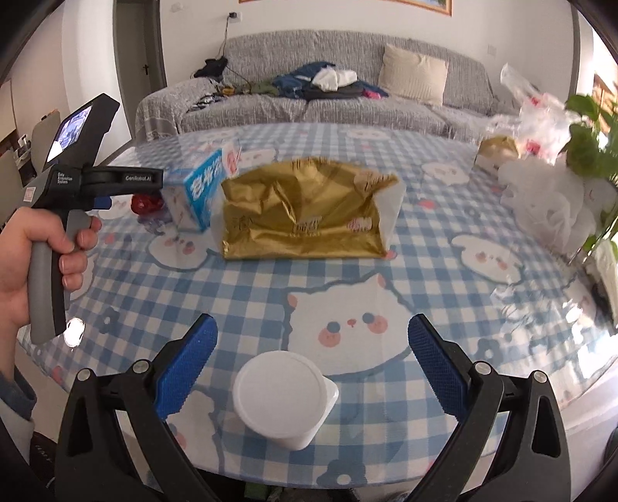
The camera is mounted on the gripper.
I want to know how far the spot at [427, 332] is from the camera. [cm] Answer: 9.1 centimeters
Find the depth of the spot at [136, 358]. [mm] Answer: 138 millimeters
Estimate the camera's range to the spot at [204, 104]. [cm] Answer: 98.2 centimeters
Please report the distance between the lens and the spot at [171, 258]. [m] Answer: 0.214 meters
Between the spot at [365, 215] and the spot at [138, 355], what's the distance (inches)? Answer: 9.2 inches
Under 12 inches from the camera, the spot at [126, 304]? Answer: yes
